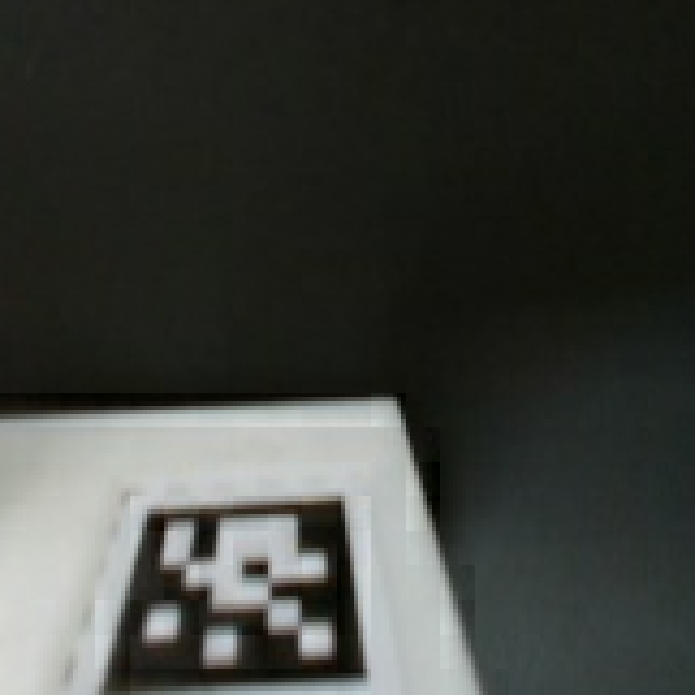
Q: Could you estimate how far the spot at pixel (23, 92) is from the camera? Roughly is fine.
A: 8 cm.
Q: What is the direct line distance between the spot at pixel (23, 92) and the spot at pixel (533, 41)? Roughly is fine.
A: 6 cm.
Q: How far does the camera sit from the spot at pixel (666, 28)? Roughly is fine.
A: 9 cm.
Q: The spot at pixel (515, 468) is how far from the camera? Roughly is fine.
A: 9 cm.
